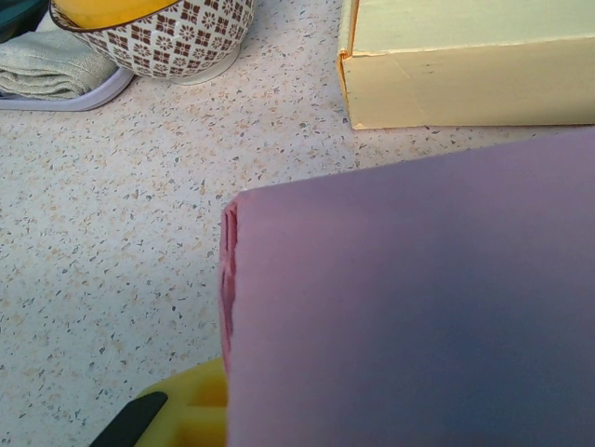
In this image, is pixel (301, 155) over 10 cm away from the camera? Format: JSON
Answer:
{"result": true}
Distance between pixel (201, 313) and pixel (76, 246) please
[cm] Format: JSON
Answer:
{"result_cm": 8.7}
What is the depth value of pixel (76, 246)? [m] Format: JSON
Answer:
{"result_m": 0.190}
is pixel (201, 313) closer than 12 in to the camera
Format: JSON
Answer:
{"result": true}
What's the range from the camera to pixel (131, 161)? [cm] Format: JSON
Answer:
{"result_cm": 21.0}
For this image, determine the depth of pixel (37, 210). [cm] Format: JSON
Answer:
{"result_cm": 21.0}
